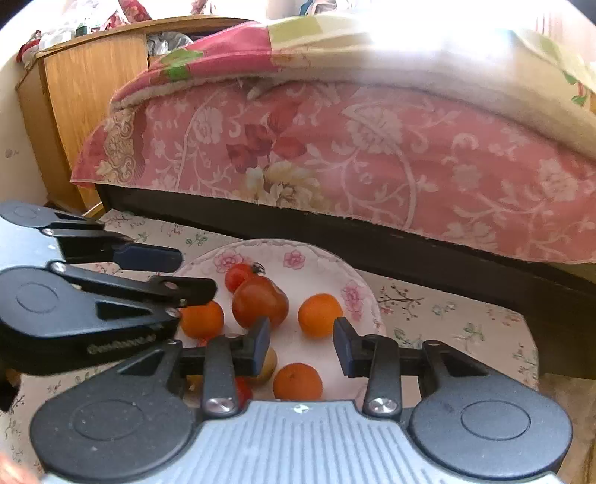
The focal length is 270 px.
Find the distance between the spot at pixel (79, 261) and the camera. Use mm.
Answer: 130
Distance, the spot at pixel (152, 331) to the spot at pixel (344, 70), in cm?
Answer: 21.8
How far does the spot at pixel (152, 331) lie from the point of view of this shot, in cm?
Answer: 10.0
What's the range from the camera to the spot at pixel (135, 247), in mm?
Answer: 156
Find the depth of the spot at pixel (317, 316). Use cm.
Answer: 19.4
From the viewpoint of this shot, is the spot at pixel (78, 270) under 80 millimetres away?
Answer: no
